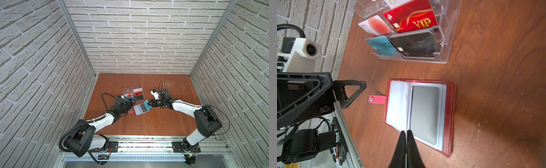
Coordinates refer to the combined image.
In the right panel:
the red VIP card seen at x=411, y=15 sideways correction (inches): 0.4 to the right
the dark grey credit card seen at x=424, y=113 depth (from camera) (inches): 6.5
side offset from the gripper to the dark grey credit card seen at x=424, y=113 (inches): 1.3 to the right
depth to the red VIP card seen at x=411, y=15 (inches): 5.7
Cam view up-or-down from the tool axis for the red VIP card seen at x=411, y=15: up
